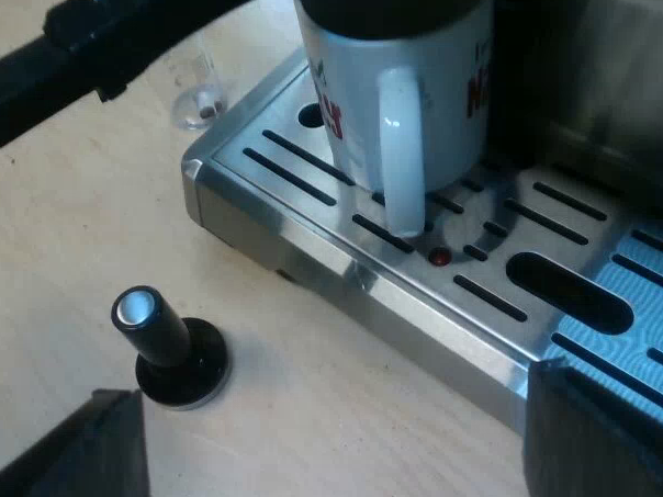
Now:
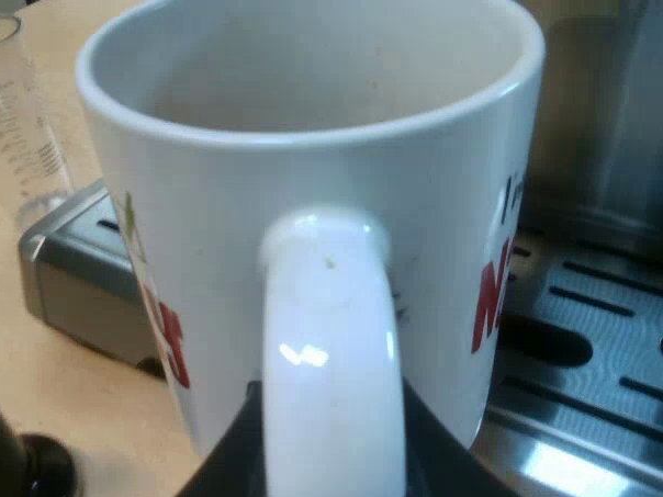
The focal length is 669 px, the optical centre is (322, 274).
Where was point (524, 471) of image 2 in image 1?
hidden
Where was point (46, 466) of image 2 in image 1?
[206, 345]
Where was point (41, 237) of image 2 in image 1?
[199, 161]
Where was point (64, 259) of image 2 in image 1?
[217, 183]
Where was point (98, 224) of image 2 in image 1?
[243, 151]
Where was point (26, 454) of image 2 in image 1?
[190, 336]
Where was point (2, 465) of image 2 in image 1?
[178, 348]
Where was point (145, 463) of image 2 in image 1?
[276, 349]
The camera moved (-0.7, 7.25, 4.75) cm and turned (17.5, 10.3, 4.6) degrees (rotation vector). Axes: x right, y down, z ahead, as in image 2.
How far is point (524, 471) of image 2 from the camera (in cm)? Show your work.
Same point in image 1: hidden, so can't triangulate
Depth by eye ≈ 20.3 cm
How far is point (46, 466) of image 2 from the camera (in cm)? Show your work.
Same point in image 1: (206, 345)
Lens distortion: small
Without the rotation = (206, 345) rotated by (-17.5, -10.3, -4.6) degrees = (75, 592)
Parallax in y = 592 − 466 = 126 px
Pixels from centre = 592 − 274 = 318 px
Depth = (focal length × move down − pixels from centre × move ahead) / parallax = (669 × 7.25 − 318 × 4.75) / 126 = (4850.25 − 1510.5) / 126 = 3339.75 / 126 = 26.5 cm
